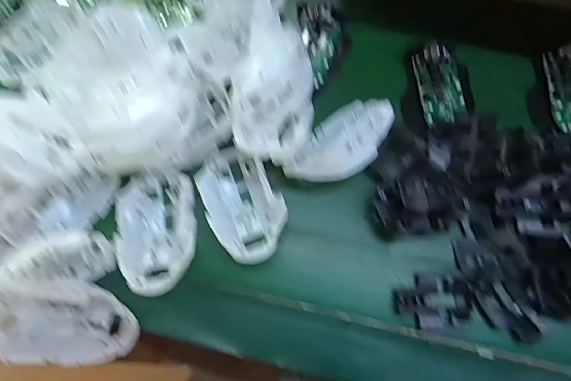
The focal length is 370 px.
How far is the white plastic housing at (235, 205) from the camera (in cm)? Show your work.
Endpoints: (210, 156), (273, 254)
Actual span ≈ 11.1 cm
Span in pixels = √((273 - 210)² + (254 - 156)²) = 117 px
Depth = focal length · actual span / span in pixels = 370 · 11.1 / 117 = 35.1 cm
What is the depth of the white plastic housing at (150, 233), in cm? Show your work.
Endpoints: (154, 172), (154, 297)
Actual span ≈ 11.5 cm
Span in pixels = 297 - 172 = 125 px
Depth = focal length · actual span / span in pixels = 370 · 11.5 / 125 = 34.0 cm
